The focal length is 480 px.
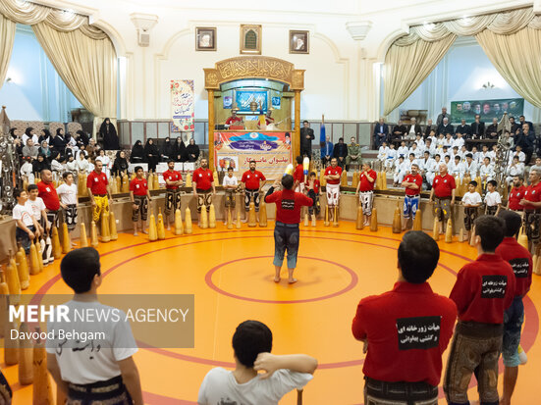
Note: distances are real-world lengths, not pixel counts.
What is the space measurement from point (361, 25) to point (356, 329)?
18.9 metres

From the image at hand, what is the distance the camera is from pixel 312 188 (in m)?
12.9

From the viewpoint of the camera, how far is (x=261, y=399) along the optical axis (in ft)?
7.78

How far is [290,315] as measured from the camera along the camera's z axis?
6703 millimetres

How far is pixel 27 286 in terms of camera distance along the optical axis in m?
7.82

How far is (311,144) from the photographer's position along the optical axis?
19718mm

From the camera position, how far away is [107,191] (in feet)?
37.9

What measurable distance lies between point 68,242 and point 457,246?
858cm

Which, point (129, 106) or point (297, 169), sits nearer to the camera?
point (297, 169)

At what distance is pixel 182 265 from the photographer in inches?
367

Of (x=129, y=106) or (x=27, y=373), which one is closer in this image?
(x=27, y=373)

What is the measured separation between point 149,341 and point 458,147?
14098mm

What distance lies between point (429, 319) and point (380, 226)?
36.7ft

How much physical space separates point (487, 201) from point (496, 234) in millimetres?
7724

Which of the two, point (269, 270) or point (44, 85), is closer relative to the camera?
point (269, 270)

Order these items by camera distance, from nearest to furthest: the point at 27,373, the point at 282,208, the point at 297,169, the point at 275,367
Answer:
the point at 275,367 < the point at 27,373 < the point at 282,208 < the point at 297,169

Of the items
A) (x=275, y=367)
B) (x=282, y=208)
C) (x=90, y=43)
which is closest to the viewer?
(x=275, y=367)

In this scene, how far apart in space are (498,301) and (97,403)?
288 cm

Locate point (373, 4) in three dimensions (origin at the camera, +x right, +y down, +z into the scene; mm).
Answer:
(4263, -8197, 19741)

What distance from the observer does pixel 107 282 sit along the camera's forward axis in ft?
26.9

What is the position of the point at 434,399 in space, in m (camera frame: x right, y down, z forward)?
(0.95, 1.15, 2.77)

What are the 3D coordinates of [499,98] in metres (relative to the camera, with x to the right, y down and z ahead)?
(10.34, -4.70, 21.47)

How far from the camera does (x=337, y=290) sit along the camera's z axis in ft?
25.5
